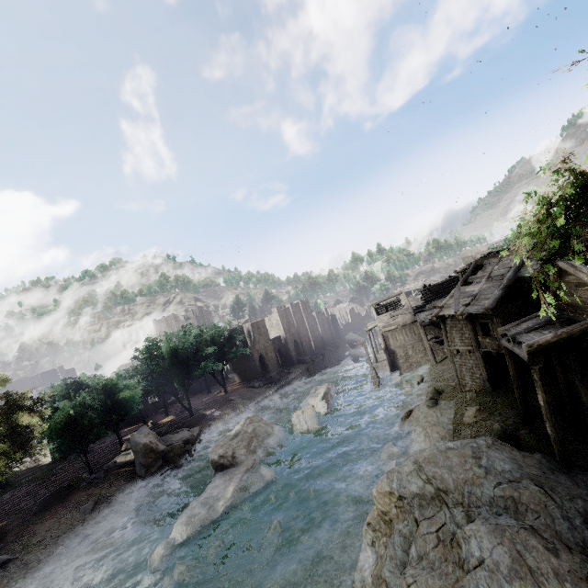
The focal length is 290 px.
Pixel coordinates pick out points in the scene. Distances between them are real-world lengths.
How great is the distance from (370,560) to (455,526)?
4.82 meters

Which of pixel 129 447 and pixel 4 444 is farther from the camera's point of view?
pixel 129 447

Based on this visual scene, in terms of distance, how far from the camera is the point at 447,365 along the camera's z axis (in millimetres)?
32688

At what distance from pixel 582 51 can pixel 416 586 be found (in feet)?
42.8

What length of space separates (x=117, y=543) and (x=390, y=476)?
61.6 ft

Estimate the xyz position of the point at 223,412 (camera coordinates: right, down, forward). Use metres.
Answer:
(-9.67, 16.25, 40.47)

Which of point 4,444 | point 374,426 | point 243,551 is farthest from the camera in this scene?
point 374,426

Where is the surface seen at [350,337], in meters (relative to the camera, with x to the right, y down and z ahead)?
(12.90, 9.96, 67.12)

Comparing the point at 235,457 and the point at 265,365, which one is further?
the point at 265,365

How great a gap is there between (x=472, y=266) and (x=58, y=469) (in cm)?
4747

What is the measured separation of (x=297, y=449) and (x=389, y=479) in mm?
15874

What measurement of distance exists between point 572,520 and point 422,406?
14.7 metres

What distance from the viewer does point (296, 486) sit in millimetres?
20938

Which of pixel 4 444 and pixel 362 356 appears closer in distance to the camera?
pixel 4 444

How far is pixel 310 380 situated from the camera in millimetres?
49594

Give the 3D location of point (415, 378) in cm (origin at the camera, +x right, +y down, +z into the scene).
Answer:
(1390, 960, 3356)

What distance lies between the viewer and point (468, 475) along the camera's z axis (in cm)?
1085

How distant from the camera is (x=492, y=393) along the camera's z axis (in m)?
20.0

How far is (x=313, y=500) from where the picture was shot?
18688 millimetres

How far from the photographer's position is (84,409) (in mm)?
27031

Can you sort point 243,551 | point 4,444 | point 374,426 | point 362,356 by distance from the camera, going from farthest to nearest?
point 362,356 → point 374,426 → point 4,444 → point 243,551

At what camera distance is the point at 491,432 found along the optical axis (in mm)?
15922

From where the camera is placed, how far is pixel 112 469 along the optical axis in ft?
93.1
